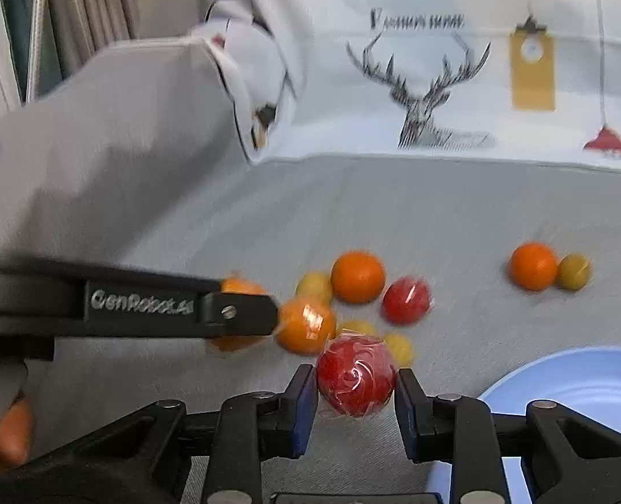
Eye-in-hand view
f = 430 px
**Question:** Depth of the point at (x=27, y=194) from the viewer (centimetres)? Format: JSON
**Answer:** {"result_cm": 25.1}

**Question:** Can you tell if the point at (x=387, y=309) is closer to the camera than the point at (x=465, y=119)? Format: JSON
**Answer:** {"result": true}

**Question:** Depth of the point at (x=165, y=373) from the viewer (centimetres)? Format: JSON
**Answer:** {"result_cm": 27.6}

